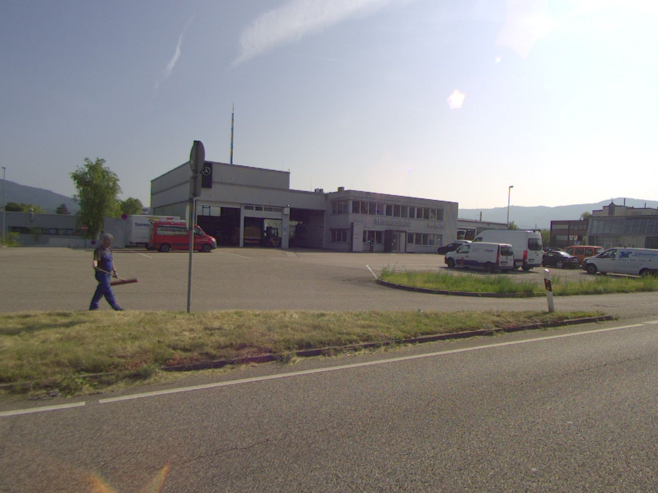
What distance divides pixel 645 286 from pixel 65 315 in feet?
73.3

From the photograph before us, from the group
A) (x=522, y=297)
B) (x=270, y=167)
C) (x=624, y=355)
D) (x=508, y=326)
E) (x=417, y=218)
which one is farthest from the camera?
(x=417, y=218)

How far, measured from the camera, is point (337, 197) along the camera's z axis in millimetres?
48500

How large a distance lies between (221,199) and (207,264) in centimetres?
2420

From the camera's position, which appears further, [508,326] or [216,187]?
[216,187]

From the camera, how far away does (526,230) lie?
27486mm

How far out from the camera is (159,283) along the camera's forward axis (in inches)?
533

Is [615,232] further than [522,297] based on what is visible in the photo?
Yes

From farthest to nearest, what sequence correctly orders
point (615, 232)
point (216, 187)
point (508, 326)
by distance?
point (615, 232)
point (216, 187)
point (508, 326)

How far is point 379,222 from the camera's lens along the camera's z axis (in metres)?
49.6

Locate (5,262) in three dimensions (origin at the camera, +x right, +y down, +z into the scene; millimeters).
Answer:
(-13704, 640, 18507)

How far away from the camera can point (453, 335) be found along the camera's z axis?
7496mm

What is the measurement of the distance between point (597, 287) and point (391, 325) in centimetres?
1428

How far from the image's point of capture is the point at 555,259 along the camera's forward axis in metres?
33.4

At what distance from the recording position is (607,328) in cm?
846

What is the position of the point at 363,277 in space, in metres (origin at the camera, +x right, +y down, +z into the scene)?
(1.54, 1.30, 18.77)

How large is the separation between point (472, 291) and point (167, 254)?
2005 centimetres

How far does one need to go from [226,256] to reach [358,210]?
2252cm

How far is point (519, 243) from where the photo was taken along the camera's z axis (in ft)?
90.3

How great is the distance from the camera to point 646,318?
9883mm

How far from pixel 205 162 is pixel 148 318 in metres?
39.0

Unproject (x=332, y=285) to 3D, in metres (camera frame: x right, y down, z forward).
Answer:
(0.13, 1.34, 15.13)

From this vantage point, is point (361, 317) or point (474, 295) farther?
point (474, 295)
